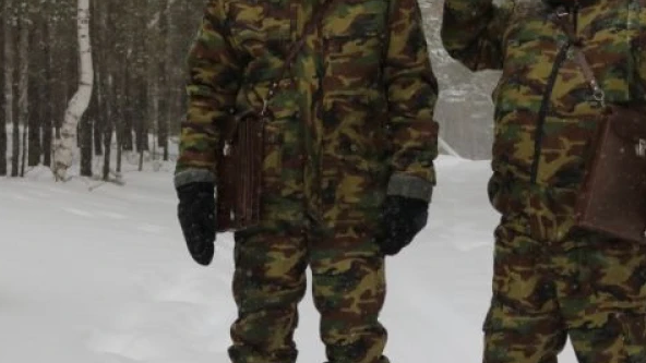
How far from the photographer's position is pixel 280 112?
350cm

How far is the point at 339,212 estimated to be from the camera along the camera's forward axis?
3.46 m

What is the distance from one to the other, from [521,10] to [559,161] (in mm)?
614

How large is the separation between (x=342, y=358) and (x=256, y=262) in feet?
1.55

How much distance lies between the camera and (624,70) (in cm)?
329

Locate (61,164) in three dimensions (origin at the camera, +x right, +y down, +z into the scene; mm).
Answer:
(-4576, -303, 17338)

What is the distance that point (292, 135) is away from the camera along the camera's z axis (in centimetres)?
348

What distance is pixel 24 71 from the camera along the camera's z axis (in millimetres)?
23079

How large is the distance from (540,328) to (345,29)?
127 cm

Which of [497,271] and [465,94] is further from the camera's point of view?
[465,94]

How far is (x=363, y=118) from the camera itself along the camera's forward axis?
350cm

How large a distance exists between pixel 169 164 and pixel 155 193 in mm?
8740

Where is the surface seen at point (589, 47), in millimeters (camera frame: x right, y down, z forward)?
(929, -467, 3330)

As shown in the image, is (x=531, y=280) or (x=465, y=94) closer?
(x=531, y=280)

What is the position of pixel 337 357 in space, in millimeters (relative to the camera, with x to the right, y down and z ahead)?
(56, 646, 3560)

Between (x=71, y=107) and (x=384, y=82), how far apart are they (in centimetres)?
1408

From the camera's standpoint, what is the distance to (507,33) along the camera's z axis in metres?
3.58

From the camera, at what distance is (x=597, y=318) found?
3261 mm

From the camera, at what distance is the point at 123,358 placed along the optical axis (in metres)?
5.96

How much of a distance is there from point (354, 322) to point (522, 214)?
0.72 m

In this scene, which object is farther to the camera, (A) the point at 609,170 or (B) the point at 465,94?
(B) the point at 465,94
